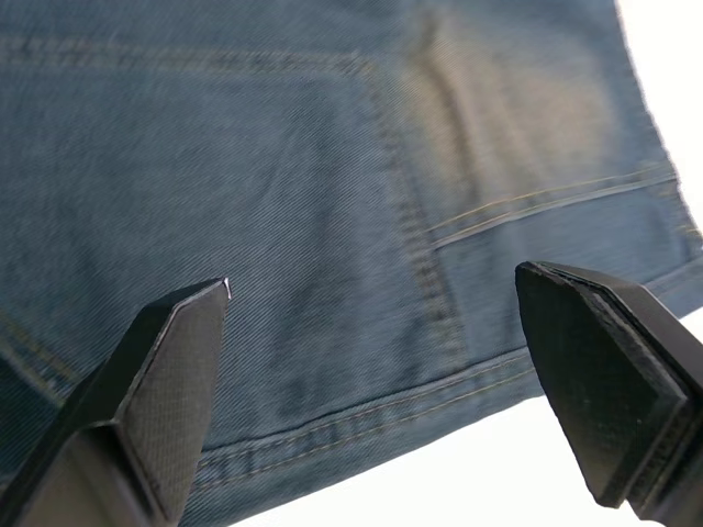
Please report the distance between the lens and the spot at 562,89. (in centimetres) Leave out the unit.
27.1
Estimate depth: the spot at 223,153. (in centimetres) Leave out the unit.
16.7
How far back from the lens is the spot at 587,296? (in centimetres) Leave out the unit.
7.5
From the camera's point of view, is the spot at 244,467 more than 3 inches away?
Yep.
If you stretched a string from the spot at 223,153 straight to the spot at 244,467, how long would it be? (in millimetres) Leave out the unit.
114
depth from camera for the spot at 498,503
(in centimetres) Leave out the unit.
17.5
